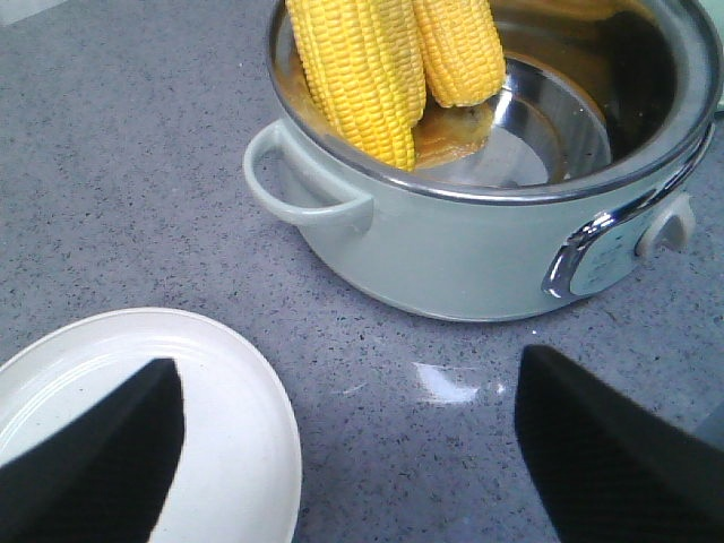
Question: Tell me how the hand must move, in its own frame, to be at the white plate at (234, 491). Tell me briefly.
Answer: Approximately 5.9 centimetres left, 15.7 centimetres down and 12.8 centimetres forward.

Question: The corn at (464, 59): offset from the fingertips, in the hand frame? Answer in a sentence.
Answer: It's 7.4 centimetres right, 5.1 centimetres up and 26.5 centimetres forward.

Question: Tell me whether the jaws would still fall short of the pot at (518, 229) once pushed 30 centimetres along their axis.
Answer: No

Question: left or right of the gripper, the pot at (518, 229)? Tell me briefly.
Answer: Right, that's it.

